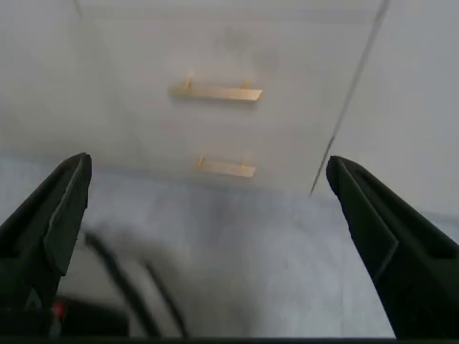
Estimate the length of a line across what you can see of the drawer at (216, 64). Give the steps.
True span ~ 40.1 cm
Edges: (102, 64), (356, 64)
Apparent span = 356 - 102 = 254 px
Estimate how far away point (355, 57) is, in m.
0.42
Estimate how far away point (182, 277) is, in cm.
77.5
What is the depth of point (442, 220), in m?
0.74
